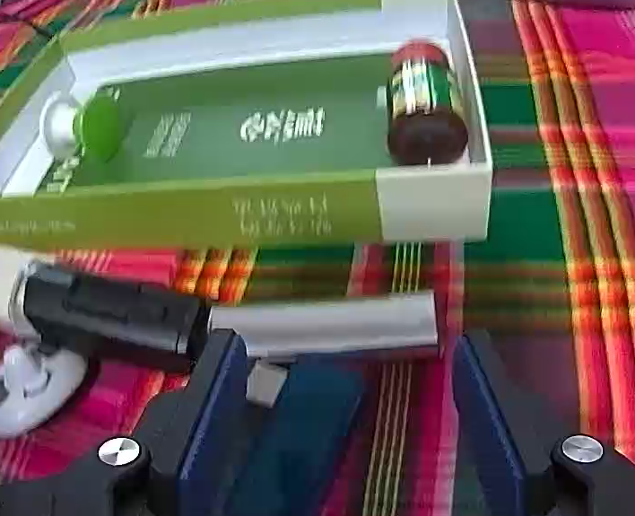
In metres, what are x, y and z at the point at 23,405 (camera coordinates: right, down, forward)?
(-0.094, 0.049, 0.155)

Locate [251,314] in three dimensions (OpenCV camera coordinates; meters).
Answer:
(-0.021, 0.018, 0.177)

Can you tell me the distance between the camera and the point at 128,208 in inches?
7.69

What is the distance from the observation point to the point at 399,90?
0.206m

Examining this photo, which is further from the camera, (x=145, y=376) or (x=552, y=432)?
(x=145, y=376)

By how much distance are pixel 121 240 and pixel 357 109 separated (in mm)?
121

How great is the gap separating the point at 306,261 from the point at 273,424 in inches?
2.69

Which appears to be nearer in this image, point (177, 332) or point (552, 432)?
point (552, 432)

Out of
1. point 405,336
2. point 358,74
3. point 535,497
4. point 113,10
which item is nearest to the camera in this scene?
point 535,497

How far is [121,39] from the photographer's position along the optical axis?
29.5 centimetres

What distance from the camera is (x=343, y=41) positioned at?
283 millimetres

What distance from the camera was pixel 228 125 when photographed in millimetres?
257

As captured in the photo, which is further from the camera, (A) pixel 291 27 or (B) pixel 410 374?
(A) pixel 291 27

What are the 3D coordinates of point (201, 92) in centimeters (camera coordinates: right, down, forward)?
(-6.2, -8.7, 28.0)

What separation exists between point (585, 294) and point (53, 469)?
0.613 ft

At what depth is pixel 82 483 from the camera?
72 millimetres

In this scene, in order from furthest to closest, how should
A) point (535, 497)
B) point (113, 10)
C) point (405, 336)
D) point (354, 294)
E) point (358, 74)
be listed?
1. point (113, 10)
2. point (358, 74)
3. point (354, 294)
4. point (405, 336)
5. point (535, 497)

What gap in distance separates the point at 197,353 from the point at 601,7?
0.298 metres

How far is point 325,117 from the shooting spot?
0.248 meters

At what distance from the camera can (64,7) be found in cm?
43.3

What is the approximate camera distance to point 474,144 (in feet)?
0.636

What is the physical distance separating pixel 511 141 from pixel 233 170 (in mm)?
120

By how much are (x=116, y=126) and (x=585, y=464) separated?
0.815ft
